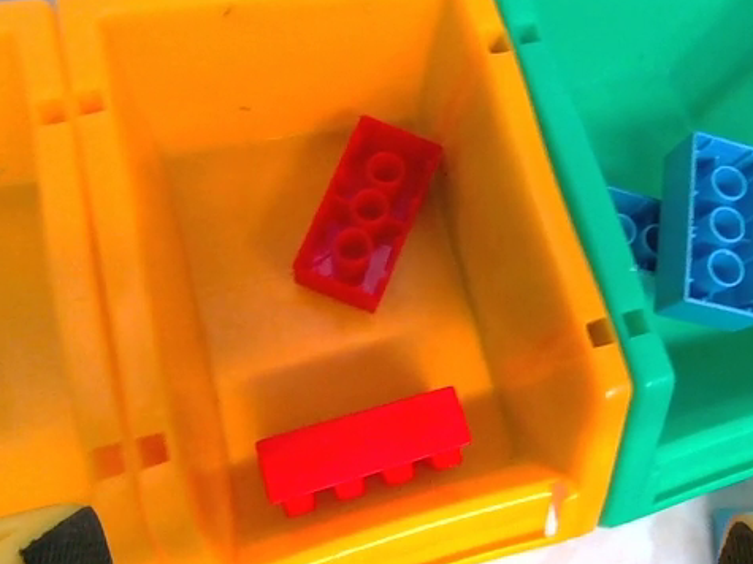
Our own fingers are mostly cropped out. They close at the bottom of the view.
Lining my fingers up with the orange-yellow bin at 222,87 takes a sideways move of 62 millimetres left.
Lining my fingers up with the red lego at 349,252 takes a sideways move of 22 millimetres left.
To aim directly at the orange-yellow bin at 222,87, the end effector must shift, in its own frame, up.
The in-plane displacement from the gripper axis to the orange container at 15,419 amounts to 133 millimetres left and 51 millimetres down.
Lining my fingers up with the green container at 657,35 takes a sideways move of 97 millimetres right.
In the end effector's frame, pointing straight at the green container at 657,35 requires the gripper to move up.
